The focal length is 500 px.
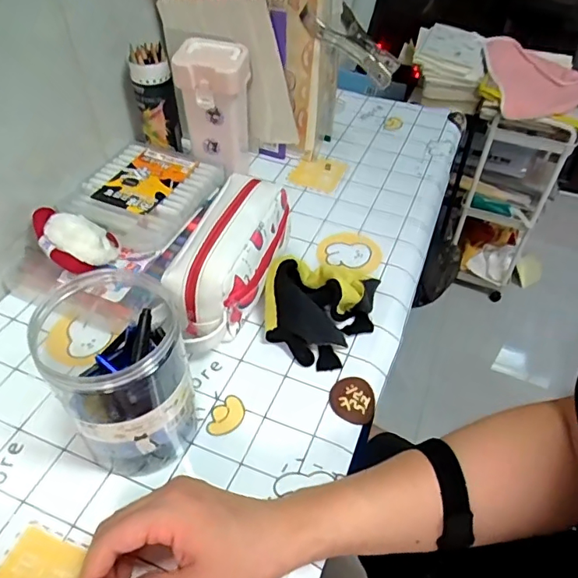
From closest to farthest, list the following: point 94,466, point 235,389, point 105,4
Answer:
point 94,466 < point 235,389 < point 105,4

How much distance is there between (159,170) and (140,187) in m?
0.040

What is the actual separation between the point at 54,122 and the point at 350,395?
1.439 feet

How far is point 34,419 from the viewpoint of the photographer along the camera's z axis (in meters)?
0.457

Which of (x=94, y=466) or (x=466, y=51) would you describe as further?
(x=466, y=51)

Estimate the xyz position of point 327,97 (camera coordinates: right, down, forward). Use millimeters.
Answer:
(57, -281, 738)

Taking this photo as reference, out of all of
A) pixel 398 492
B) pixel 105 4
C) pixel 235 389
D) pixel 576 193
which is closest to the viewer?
pixel 398 492

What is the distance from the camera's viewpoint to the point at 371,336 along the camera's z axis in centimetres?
53.5

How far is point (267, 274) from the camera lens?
0.535 metres

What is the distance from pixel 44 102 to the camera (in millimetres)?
545

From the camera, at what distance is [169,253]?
58.3 cm

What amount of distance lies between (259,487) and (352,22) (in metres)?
0.582

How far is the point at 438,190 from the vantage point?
72.9cm

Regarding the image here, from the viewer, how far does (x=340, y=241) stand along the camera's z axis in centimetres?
63.6

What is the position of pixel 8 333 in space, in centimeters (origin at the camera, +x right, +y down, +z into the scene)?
(-29.2, 4.6, 52.6)

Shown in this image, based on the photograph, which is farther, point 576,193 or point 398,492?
point 576,193

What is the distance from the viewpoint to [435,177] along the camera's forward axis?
749 mm

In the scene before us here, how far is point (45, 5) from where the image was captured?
508mm

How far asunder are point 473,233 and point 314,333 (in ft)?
4.157

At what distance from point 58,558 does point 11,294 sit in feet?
0.983

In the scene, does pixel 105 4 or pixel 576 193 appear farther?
pixel 576 193

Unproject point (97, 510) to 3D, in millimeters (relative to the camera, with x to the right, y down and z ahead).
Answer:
(-154, 179, 404)

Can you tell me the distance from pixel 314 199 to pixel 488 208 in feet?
3.115
